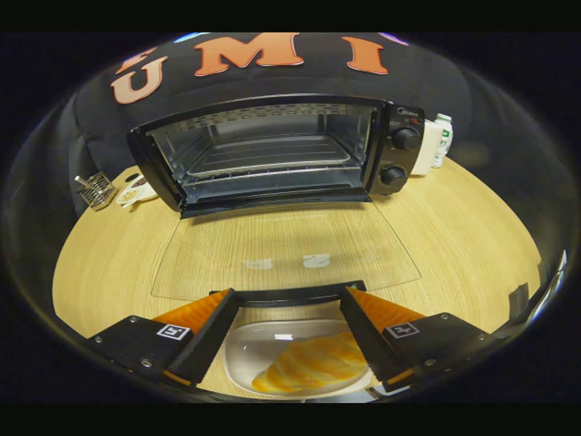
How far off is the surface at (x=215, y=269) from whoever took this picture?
9.4 inches
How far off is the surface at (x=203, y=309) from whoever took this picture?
4.4 inches
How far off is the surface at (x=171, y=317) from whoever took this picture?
3.6 inches
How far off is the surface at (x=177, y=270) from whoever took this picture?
9.4 inches
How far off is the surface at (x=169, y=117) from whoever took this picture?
6.7 inches
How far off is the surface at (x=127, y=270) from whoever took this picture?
9.4 inches
